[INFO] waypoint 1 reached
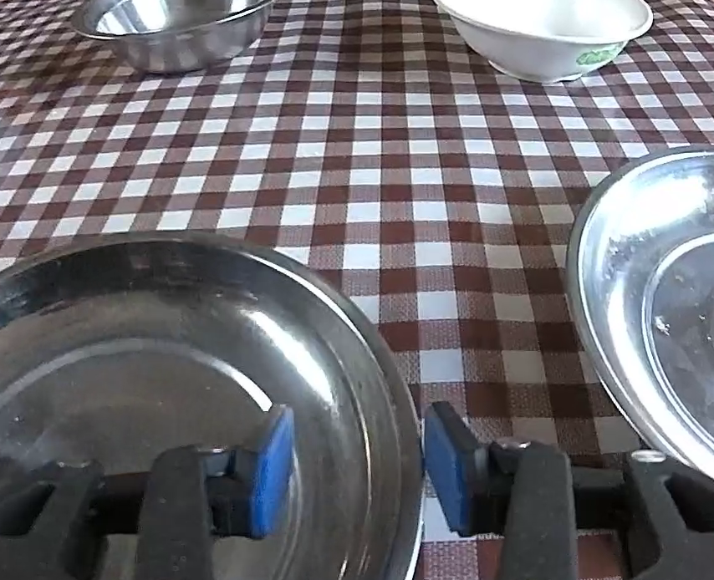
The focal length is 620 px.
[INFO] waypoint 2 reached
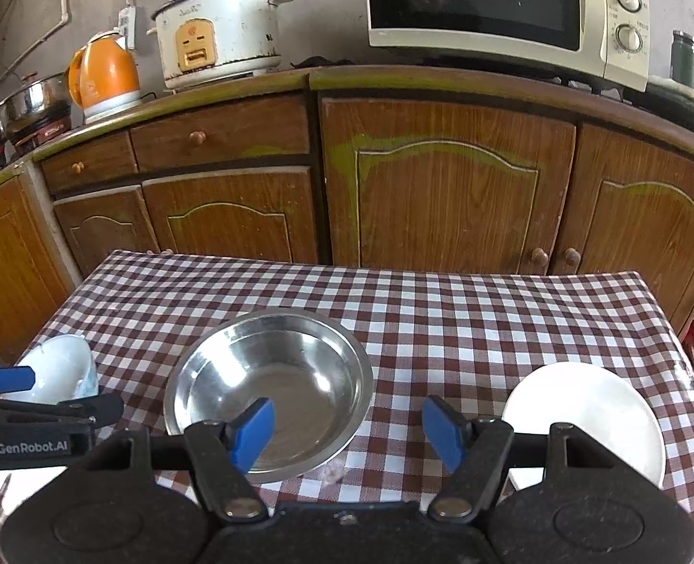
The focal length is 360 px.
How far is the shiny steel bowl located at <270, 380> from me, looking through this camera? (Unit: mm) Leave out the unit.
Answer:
318
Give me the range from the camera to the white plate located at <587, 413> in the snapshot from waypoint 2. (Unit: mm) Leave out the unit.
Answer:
239
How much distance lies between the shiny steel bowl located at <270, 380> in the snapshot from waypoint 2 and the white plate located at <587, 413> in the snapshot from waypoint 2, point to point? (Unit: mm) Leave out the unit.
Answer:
290
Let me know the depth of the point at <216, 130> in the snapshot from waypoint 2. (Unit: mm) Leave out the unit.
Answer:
533
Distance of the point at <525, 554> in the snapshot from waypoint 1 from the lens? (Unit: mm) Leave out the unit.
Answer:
65
